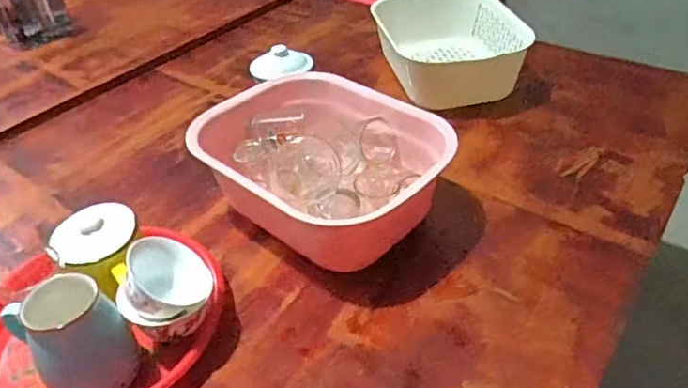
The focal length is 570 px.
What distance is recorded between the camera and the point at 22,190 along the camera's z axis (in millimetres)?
804

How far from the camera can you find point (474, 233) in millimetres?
667

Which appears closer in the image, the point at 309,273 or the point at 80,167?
the point at 309,273

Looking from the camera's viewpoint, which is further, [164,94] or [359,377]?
[164,94]

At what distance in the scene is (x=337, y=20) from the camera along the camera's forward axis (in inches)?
44.61

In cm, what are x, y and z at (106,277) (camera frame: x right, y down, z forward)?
(-23.9, 8.4, 57.9)

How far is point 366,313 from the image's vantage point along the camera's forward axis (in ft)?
1.963

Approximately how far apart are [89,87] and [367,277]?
0.639 m

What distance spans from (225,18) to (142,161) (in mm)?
501

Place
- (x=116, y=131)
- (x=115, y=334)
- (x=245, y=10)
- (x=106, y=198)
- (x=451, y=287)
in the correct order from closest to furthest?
1. (x=115, y=334)
2. (x=451, y=287)
3. (x=106, y=198)
4. (x=116, y=131)
5. (x=245, y=10)

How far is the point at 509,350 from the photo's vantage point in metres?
0.552

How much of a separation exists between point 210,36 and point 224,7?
16.5 cm

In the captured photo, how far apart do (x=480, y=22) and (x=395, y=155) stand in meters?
0.414

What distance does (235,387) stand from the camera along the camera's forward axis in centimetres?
54.4

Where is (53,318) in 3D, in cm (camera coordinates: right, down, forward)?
(-24.6, 10.5, 48.9)

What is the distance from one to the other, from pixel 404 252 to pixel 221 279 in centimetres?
20.6

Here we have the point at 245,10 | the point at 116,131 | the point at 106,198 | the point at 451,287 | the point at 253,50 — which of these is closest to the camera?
the point at 451,287

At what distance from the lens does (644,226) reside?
66.9cm

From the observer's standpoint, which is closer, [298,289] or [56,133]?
[298,289]

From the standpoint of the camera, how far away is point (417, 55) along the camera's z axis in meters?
1.017

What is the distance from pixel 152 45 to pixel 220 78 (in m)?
0.147

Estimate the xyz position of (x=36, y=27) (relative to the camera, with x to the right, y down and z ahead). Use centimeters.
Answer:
(-59.7, -32.3, 111.2)

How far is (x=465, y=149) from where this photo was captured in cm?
79.6
